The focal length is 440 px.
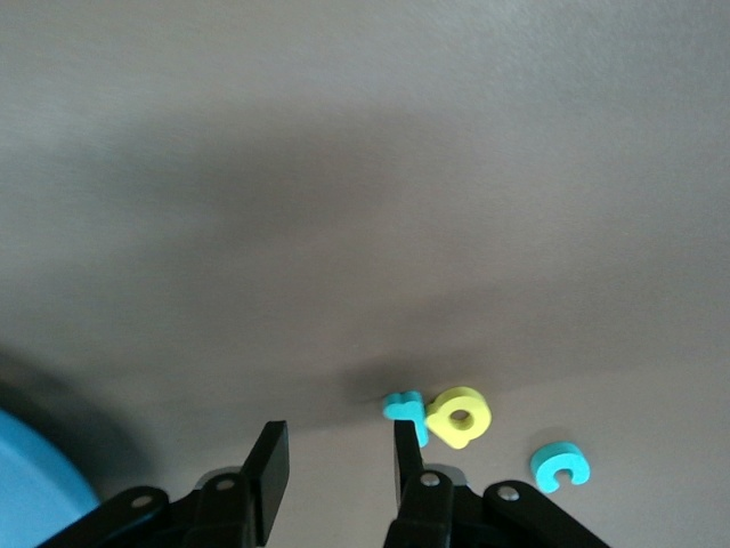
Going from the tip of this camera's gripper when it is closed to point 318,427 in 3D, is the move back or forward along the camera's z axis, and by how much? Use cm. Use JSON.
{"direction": "forward", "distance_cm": 3.5}

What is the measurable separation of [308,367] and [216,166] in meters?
0.088

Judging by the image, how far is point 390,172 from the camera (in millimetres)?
159

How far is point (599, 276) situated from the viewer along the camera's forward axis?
0.575 feet

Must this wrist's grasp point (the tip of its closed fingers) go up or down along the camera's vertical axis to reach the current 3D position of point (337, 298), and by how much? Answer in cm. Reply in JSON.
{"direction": "up", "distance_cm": 5.4}

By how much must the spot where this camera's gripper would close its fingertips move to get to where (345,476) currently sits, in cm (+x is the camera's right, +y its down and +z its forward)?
(-0.1, 3.2, 4.6)

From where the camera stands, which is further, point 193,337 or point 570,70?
point 193,337

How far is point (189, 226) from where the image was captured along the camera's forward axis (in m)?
0.164

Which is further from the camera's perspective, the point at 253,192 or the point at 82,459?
the point at 82,459

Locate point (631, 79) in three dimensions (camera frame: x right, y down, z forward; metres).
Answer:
(0.089, -0.068, 0.149)

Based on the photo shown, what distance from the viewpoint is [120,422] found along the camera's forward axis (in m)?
0.196

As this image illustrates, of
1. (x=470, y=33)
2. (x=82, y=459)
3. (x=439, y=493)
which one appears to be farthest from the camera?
(x=82, y=459)

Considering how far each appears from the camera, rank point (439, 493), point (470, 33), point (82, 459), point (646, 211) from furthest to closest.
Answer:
point (82, 459), point (646, 211), point (470, 33), point (439, 493)

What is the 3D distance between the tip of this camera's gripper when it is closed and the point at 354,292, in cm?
5.8

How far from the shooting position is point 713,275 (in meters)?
0.176

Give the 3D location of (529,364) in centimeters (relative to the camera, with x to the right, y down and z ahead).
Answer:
(6.9, 3.7, 18.9)

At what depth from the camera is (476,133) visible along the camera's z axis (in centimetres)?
15.4

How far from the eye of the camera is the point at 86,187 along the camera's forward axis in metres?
0.158

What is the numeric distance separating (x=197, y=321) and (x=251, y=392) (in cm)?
3.9

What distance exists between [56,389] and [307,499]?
0.123 meters

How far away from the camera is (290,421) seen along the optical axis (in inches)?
7.78

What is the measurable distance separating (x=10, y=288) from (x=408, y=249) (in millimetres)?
156

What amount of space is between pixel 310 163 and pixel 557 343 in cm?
12.4

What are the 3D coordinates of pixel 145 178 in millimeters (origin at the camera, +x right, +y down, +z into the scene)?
(-80, -36, 158)

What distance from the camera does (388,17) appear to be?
0.141 m

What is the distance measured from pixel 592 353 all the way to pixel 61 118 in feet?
0.729
